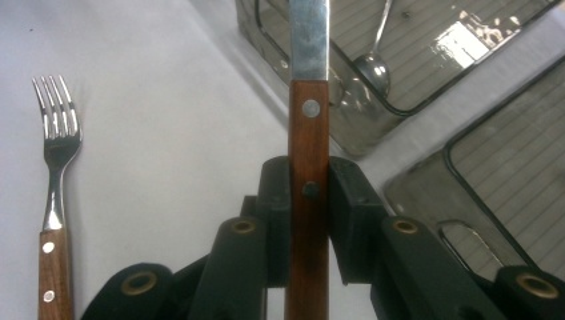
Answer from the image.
Input: What's the camera's distance to the surface at <99, 191>?
1) 394 millimeters
2) 193 millimeters
Output: 2
Input: Give the depth of the surface at <301, 198> relative to the camera.
1) 189 millimeters
2) 86 millimeters
Output: 2
Input: What is the distance between the camera and the surface at <467, 51>?
1) 521 millimeters
2) 55 millimeters
3) 246 millimeters
4) 117 millimeters
Output: 3
Input: what's the real distance the surface at <467, 51> to the surface at <415, 91>
1) 39 millimeters
2) 67 millimeters
Output: 2
Input: Judge whether the surface at <68, 268> lies more than 90 millimeters away from the camera.
1) No
2) Yes
Output: 2
